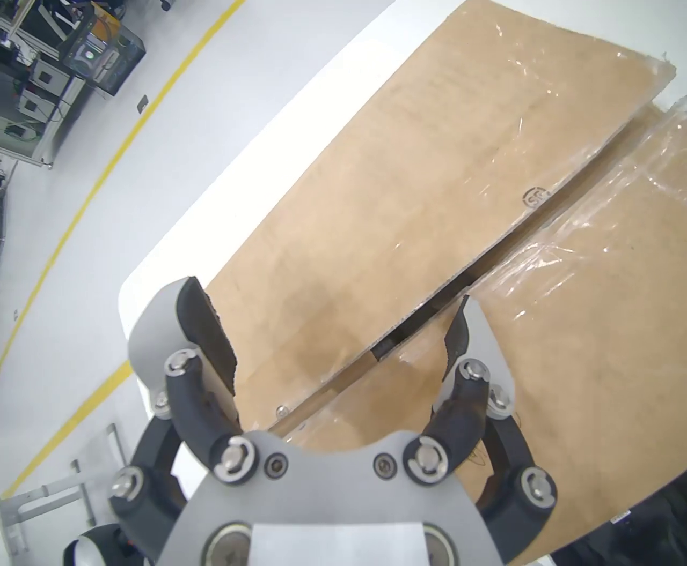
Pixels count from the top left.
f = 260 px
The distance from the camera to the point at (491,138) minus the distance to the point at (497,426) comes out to 3.6 cm.
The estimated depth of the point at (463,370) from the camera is 8.0 cm.
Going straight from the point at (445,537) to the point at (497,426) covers 4.1 cm.
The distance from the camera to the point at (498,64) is 11.2 cm.
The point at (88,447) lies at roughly 162.2 cm from the camera.
